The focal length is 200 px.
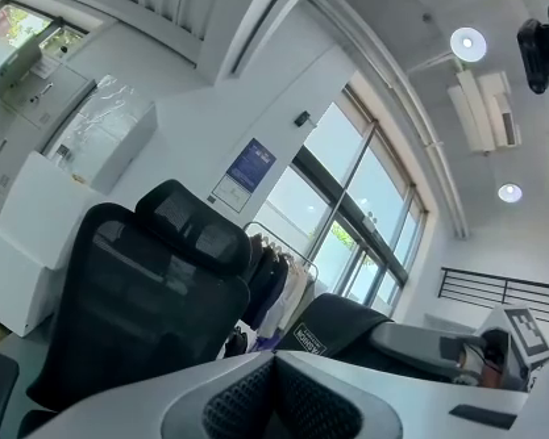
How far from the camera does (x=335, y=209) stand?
2755 millimetres

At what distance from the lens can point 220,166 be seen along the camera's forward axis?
1.729 metres

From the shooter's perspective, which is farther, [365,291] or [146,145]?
[365,291]

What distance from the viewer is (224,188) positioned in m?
1.732

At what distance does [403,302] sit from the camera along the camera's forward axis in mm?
3491

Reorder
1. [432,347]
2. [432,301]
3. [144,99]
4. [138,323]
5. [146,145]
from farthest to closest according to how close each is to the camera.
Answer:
[432,301] → [146,145] → [144,99] → [138,323] → [432,347]

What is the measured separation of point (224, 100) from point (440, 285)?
597.3cm

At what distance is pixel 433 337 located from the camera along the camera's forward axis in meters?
0.118

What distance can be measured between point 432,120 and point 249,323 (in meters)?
4.248

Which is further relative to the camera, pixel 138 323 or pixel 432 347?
pixel 138 323

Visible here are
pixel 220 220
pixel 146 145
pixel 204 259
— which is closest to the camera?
pixel 204 259

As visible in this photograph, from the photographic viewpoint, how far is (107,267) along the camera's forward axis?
1.278ft

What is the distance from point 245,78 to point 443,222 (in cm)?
542.5

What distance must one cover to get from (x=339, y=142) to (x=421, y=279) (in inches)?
132.51

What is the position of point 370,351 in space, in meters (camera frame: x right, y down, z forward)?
(0.086, 0.113, 0.140)

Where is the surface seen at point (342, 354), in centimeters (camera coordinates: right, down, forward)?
(6.3, 12.0, 14.9)

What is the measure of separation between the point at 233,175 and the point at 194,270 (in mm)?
1357

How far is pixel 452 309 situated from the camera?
353.5cm

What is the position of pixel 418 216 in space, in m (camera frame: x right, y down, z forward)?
(3.484, -0.192, 4.308)

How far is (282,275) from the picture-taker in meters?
1.697

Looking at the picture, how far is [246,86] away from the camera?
1932 millimetres

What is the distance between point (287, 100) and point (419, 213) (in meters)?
4.181

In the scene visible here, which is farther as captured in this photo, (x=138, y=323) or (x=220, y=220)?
(x=220, y=220)
